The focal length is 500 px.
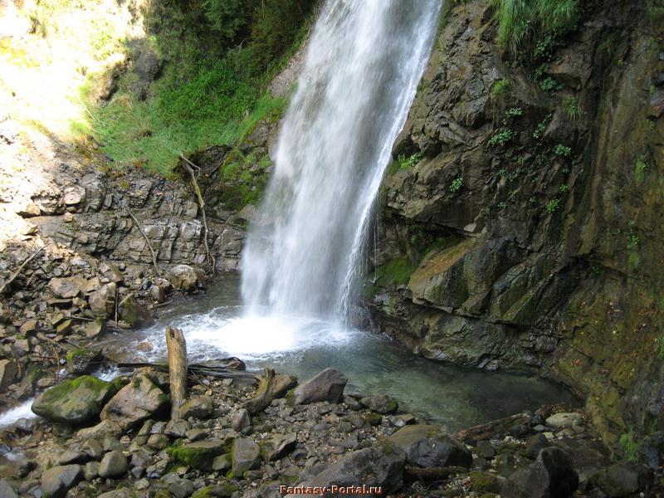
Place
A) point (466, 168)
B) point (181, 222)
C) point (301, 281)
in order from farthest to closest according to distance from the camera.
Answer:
point (181, 222) > point (301, 281) > point (466, 168)

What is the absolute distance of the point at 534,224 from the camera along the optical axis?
778 cm

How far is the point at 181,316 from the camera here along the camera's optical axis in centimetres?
1007

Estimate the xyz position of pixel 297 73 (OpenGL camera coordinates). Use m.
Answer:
(-1.04, 5.29, -14.94)

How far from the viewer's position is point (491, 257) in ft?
25.6

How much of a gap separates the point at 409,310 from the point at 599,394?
321 centimetres

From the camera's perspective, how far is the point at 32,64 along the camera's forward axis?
14.4 meters

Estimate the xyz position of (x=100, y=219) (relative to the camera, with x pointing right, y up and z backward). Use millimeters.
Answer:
(-5578, 708, -11914)

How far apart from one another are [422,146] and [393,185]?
846mm

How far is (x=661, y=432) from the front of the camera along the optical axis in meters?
4.41

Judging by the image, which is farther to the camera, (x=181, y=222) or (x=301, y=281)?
(x=181, y=222)

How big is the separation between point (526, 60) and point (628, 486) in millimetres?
6300

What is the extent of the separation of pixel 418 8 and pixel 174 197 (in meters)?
7.81

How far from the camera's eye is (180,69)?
683 inches

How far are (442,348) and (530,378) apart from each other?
137 centimetres

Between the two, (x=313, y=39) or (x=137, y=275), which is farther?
(x=313, y=39)

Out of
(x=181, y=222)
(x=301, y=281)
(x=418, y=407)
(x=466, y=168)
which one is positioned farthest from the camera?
(x=181, y=222)

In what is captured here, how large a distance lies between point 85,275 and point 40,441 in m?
4.82

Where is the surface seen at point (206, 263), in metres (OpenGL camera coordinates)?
(-3.14, -0.36, -12.39)

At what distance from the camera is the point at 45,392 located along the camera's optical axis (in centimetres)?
662

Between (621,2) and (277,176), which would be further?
(277,176)

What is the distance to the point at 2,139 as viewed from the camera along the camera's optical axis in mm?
11516

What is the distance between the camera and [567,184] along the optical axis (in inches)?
300
